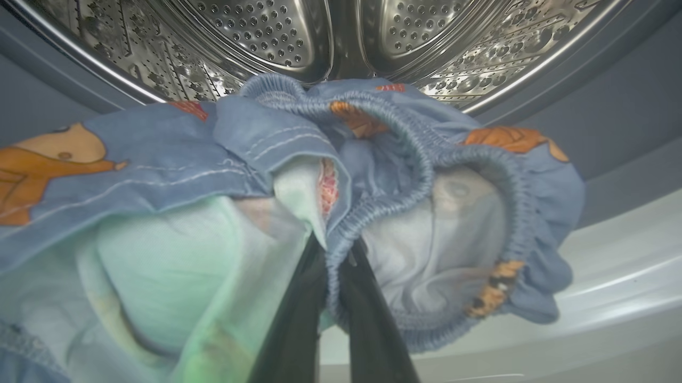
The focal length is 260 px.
Q: The spot at pixel (x=627, y=91) is how far from the camera (inches)? Tell me briefly.
A: 3.3 inches, roughly.
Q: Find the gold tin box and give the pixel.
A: I don't see any gold tin box in this image.
